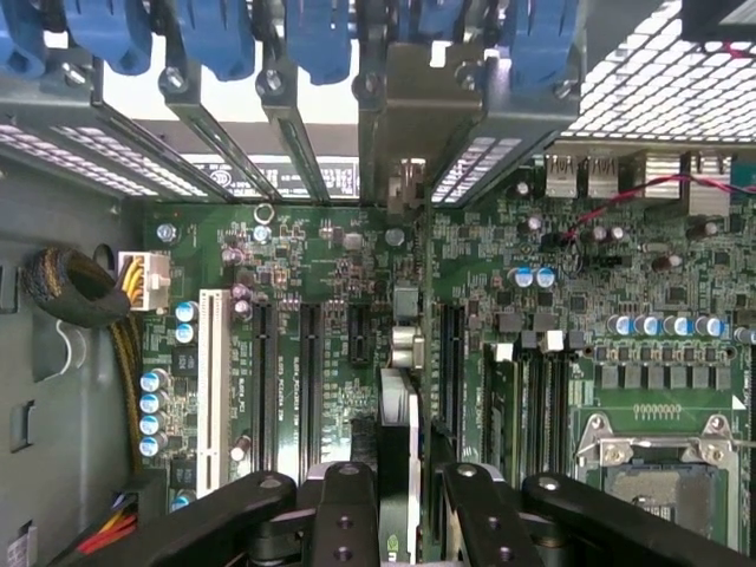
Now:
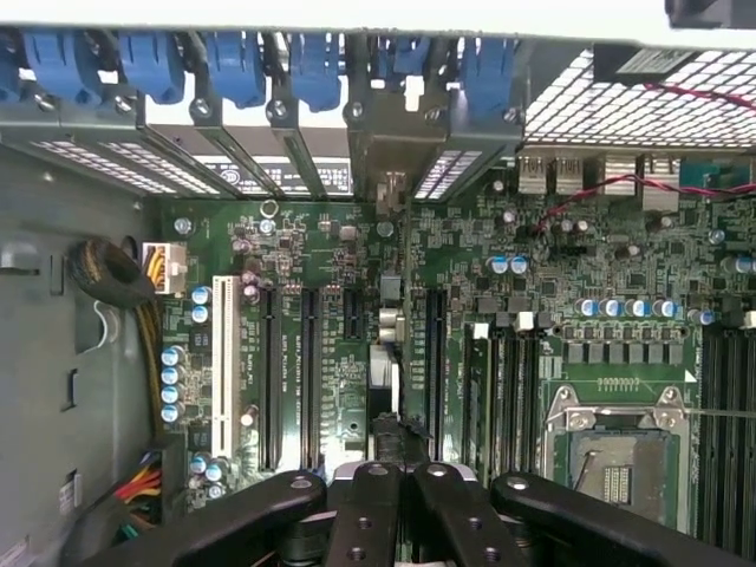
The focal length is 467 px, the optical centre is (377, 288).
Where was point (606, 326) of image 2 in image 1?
[643, 346]
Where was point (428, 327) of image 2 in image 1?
[443, 348]
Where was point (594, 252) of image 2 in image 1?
[630, 262]
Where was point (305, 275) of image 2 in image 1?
[304, 289]
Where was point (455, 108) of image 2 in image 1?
[493, 81]
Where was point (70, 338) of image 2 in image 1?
[26, 364]
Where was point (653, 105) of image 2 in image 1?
[721, 88]
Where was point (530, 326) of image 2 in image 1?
[560, 347]
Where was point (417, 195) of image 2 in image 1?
[433, 197]
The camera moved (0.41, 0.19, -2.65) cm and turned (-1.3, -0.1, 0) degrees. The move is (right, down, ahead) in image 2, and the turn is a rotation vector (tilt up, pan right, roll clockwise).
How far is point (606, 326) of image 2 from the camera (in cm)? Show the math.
In image 1: (643, 346)
Lens distortion: small
With the camera's turn undone = (643, 346) rotated by (1.3, 0.1, 0) degrees = (643, 335)
Disparity in x = 643 − 606 = 37 px
Pixels from centre = 643 − 377 = 266 px
Depth = (focal length × move right − pixels from centre × move ahead) ÷ disparity = (467 × 0.41 − 266 × (-2.65)) ÷ 37 = (191.47 − (-704.9)) ÷ 37 = 896.37 ÷ 37 = 24.2 cm
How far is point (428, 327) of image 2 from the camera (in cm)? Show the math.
In image 1: (443, 348)
Lens distortion: small
With the camera's turn undone = (443, 348) rotated by (1.3, 0.1, 0) degrees = (444, 337)
Disparity in x = 444 − 428 = 16 px
Pixels from centre = 444 − 377 = 67 px
Depth = (focal length × move right − pixels from centre × move ahead) ÷ disparity = (467 × 0.41 − 67 × (-2.65)) ÷ 16 = (191.47 − (-177.55)) ÷ 16 = 369.02 ÷ 16 = 23.1 cm
